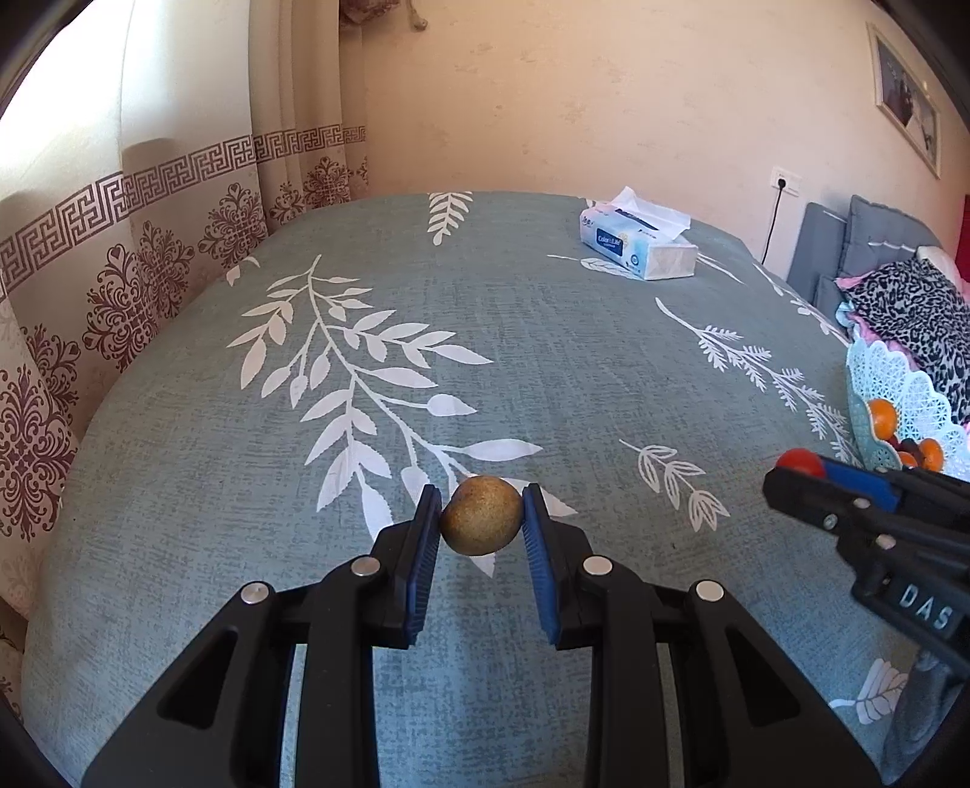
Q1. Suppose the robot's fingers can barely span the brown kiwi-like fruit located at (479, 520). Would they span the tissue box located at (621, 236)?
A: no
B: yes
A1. A

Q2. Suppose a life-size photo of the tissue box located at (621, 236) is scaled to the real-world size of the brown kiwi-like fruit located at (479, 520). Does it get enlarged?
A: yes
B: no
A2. B

